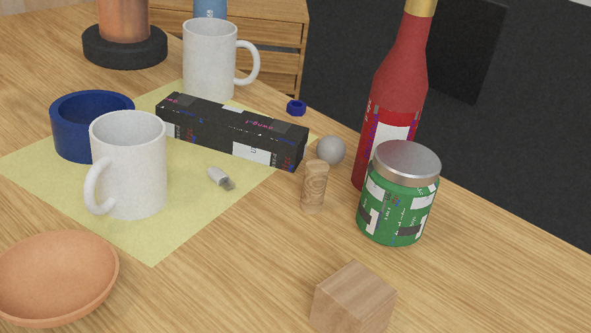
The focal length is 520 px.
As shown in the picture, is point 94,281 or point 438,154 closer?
point 94,281

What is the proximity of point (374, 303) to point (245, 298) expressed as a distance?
0.121m

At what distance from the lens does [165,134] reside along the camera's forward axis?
517 mm

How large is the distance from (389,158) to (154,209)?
0.247 metres

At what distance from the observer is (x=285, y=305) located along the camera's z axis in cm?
46.7

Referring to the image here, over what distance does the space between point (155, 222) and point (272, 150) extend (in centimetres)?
16.8

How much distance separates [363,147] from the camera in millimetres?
598

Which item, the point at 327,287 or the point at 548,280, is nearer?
the point at 327,287

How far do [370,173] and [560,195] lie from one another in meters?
1.595

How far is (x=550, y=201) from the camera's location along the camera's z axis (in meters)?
1.817

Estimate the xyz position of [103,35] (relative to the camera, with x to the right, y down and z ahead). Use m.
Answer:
(-0.300, -0.205, 0.811)

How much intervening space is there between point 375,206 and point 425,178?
5.9 cm

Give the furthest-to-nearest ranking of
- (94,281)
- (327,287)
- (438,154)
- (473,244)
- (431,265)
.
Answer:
(438,154), (473,244), (431,265), (94,281), (327,287)

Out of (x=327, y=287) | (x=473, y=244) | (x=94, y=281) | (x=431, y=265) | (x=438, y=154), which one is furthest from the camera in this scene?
(x=438, y=154)

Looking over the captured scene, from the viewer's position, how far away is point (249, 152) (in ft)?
2.102

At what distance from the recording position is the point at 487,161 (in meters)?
1.986

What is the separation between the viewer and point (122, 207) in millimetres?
523

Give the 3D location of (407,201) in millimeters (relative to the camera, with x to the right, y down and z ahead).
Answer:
(109, 34, 506)

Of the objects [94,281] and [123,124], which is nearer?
[94,281]

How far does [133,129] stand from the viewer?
1.808ft

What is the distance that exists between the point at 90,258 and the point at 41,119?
28.4 cm

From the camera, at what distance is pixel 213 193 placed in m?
0.585

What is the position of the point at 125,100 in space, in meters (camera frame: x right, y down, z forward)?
(-0.209, -0.082, 0.638)
